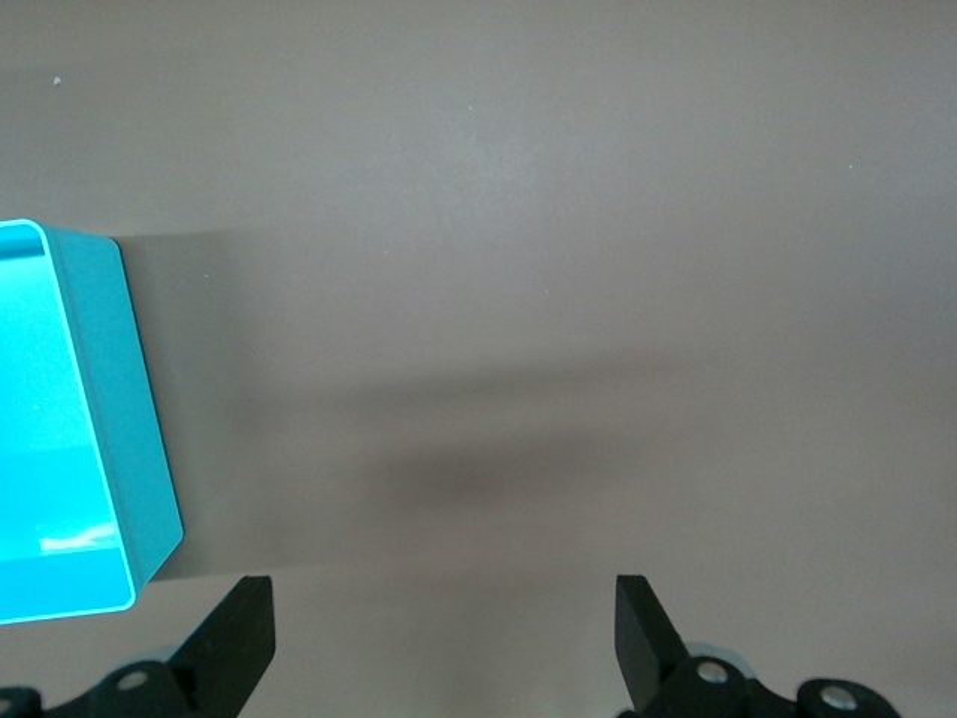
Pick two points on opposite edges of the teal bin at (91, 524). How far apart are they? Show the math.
True span: about 31.9 cm
Edge pixels: (91, 237), (91, 612)
Span in the image = 612 - 237 = 375 px
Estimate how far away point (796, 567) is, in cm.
58.8
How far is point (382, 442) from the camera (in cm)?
56.1
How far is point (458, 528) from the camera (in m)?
0.58
